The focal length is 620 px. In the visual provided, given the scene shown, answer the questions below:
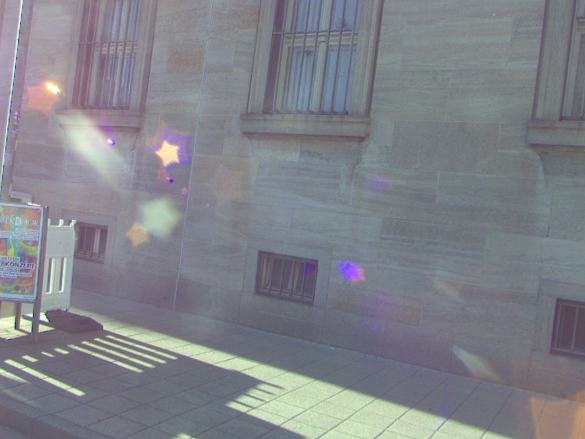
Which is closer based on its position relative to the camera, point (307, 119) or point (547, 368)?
point (547, 368)

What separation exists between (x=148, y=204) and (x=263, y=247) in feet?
6.34

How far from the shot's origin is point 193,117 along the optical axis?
8333 mm

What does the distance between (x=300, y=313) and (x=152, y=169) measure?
2.93 metres

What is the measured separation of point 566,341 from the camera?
6.45 m

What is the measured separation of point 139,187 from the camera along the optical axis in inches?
340

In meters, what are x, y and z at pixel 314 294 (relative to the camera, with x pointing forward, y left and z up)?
(7.45, -0.24, -0.86)

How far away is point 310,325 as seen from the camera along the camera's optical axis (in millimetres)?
7384

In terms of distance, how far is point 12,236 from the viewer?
5545 mm

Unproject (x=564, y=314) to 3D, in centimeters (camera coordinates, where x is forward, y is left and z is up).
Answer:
(642, -266, -91)

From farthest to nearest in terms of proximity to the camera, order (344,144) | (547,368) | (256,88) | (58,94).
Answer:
(58,94) → (256,88) → (344,144) → (547,368)

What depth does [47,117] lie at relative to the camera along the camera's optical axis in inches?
374

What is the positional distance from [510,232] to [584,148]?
3.32ft

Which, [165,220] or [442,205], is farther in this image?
[165,220]

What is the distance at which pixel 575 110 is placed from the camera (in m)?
6.67

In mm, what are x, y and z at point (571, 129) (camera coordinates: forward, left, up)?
(6263, -2649, 834)

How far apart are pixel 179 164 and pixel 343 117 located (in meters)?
2.42

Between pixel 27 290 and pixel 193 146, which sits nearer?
pixel 27 290

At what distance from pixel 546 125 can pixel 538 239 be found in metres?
1.07

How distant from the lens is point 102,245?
357 inches

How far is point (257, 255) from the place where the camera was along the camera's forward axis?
25.5 feet

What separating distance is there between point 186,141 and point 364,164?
256 centimetres

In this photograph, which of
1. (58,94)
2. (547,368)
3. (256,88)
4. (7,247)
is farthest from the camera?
(58,94)
